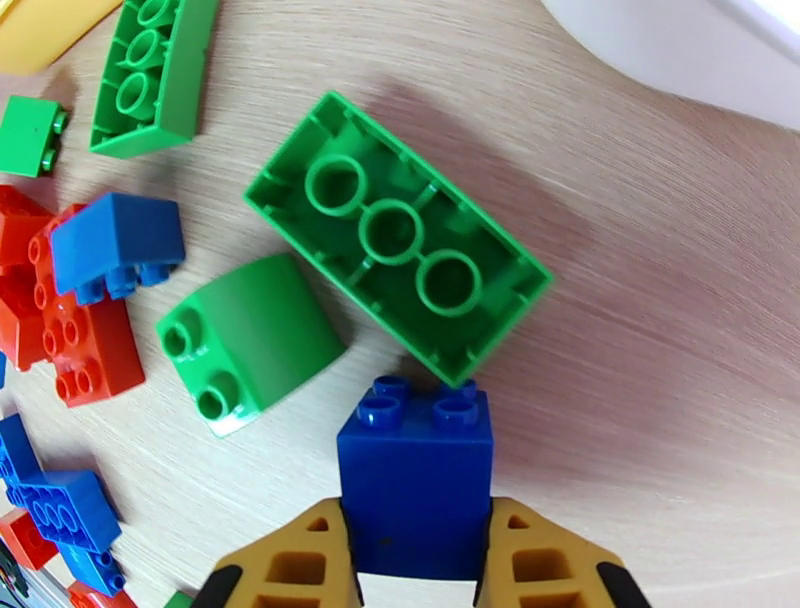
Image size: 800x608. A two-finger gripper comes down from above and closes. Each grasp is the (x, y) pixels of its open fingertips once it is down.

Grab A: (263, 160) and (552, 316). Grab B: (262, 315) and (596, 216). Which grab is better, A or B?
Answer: A

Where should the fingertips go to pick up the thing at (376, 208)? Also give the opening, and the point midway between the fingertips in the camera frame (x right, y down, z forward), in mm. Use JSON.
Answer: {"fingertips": [[328, 318], [473, 154]], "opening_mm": 54, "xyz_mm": [-3, -19, 100]}

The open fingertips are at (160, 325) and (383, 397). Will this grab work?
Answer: Yes

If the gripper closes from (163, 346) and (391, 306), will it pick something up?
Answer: No

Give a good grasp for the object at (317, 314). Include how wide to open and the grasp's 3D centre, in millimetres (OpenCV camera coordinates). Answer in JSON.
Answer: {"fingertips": [[213, 268], [307, 413]], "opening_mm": 46, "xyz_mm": [-40, 7, 105]}

